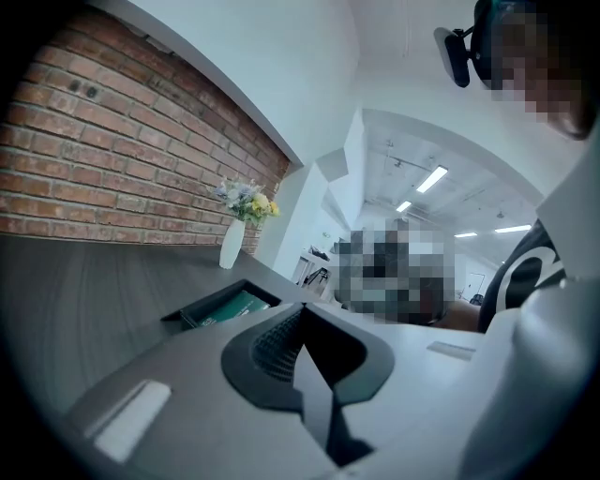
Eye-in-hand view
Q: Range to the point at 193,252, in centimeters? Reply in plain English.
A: The distance from the camera to the point at 193,252 is 51.8 cm.
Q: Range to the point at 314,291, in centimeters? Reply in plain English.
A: The distance from the camera to the point at 314,291 is 248.2 cm.
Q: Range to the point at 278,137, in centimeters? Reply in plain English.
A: The distance from the camera to the point at 278,137 is 62.7 cm.
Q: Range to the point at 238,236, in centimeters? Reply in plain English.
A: The distance from the camera to the point at 238,236 is 53.0 cm.
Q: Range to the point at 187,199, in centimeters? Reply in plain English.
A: The distance from the camera to the point at 187,199 is 47.8 cm.
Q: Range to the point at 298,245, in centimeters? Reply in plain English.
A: The distance from the camera to the point at 298,245 is 117.5 cm.
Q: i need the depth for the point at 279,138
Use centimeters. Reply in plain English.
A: From where the picture was taken, the point at 279,138 is about 63.2 cm away.
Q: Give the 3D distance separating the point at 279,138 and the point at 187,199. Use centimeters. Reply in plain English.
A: The point at 279,138 and the point at 187,199 sit about 52.7 cm from each other.
